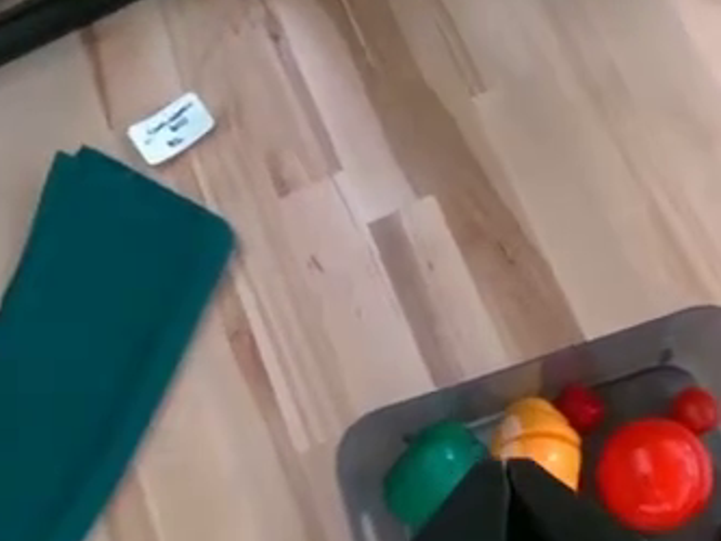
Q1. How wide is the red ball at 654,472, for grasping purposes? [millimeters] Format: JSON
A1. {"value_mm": 54}

